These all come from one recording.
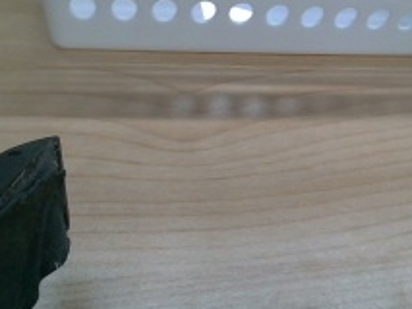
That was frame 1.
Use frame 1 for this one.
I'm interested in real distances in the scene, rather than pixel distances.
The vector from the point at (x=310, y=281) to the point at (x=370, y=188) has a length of 44 mm.
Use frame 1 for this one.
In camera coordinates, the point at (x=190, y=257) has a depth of 124 mm.
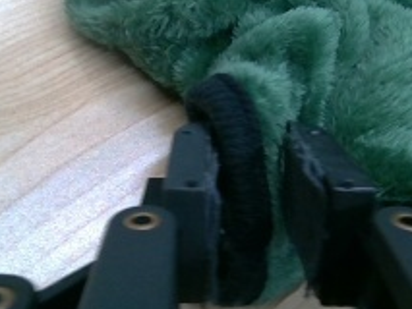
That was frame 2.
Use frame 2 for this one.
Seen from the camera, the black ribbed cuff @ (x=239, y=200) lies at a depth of 90 mm.
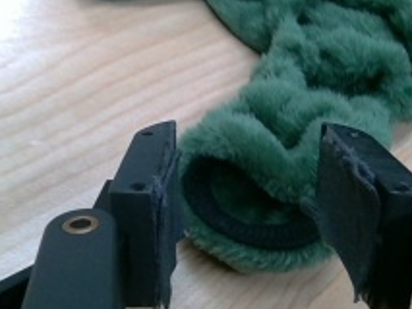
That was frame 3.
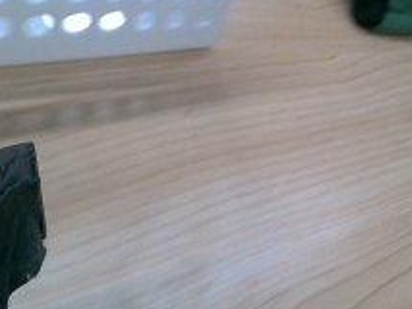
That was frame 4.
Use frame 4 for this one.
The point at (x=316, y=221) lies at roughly 169 mm from the camera.
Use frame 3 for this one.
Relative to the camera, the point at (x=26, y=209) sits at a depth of 115 mm.
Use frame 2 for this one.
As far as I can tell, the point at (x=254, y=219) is 90 mm from the camera.
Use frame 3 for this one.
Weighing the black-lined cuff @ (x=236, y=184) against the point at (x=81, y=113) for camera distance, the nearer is the black-lined cuff @ (x=236, y=184).
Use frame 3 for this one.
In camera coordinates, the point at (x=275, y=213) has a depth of 115 mm.
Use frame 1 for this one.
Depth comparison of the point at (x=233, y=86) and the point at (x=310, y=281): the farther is the point at (x=233, y=86).
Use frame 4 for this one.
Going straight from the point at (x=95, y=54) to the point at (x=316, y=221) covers 120 mm.
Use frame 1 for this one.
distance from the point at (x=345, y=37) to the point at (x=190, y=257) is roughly 120 mm
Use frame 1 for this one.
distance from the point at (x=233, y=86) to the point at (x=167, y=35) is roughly 34 mm
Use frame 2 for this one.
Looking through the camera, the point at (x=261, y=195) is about 92 mm away.
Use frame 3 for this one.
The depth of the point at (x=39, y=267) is 61 mm.
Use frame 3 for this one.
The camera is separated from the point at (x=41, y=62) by 146 mm.
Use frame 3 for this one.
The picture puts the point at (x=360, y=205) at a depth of 80 mm.
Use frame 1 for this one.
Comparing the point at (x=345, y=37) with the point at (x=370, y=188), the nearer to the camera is the point at (x=370, y=188).
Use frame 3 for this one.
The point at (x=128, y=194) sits 72 mm from the camera.
